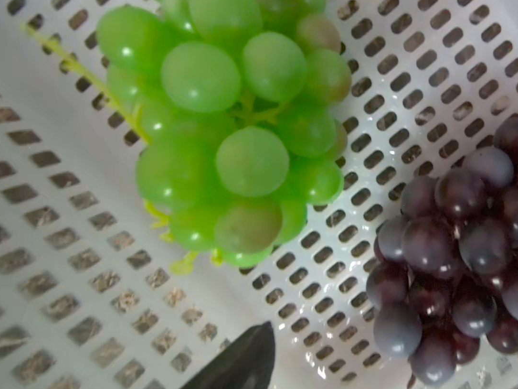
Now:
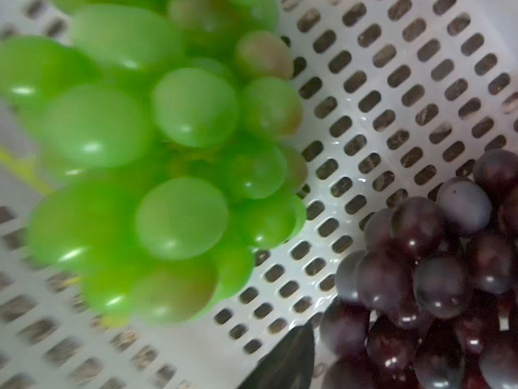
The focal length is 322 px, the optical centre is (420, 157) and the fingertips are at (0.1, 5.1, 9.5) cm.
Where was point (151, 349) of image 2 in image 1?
[196, 309]
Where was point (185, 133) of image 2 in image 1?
[266, 85]
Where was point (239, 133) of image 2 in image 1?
[301, 96]
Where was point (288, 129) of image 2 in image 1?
[338, 96]
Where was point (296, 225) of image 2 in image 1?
[338, 188]
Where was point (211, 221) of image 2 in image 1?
[277, 166]
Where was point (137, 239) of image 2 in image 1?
[218, 179]
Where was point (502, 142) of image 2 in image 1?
[517, 118]
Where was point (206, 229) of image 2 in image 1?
[273, 172]
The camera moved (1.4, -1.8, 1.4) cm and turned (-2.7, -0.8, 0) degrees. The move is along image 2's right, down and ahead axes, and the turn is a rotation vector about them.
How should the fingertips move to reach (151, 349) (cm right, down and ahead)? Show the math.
Same point in image 1: (196, 309)
Lens distortion: small
Corrected for the turn = (196, 309) rotated by (2.7, 0.8, 0) degrees = (207, 290)
Parallax in y = 290 − 349 = -59 px
Pixels from centre = 290 − 157 = 133 px
Depth = (focal length × move down − pixels from centre × move ahead) / parallax = (322 × (-1.8) − 133 × 1.4) / (-59) = (-579.6 − 186.2) / (-59) = -765.8 / (-59) = 13.0 cm
Right of the camera ≈ -10.9 cm
Down from the camera ≈ 7.2 cm
From the fingertips = (right, down, depth) − fingertips = (-10.9, 7.2, 13.0) − (0.1, 5.1, 9.5) = (-11.0, 2.1, 3.5) cm
If I closed now, would that point be between the fingertips? no
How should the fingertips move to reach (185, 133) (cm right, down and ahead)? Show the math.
Same point in image 1: (266, 85)
Lens distortion: small
Corrected for the turn = (266, 85) rotated by (2.7, 0.8, 0) degrees = (270, 69)
Parallax in x = 270 − 185 = 85 px
Pixels from centre = 270 − 420 = -150 px
Depth = (focal length × move right − pixels from centre × move ahead) / parallax = (322 × 1.4 − (-150) × 1.4) / 85 = (450.8 − (-210)) / 85 = 660.8 / 85 = 7.8 cm
Right of the camera = (x − centre x) × depth / focal length = (185 − 420) × 7.8 / 322 = -5.7 cm
Down from the camera = (y − centre y) × depth / focal length = (133 − 157) × 7.8 / 322 = -0.6 cm
From the fingertips = (right, down, depth) − fingertips = (-5.7, -0.6, 7.8) − (0.1, 5.1, 9.5) = (-5.8, -5.7, -1.7) cm
If I closed now, would that point be between the fingertips? no
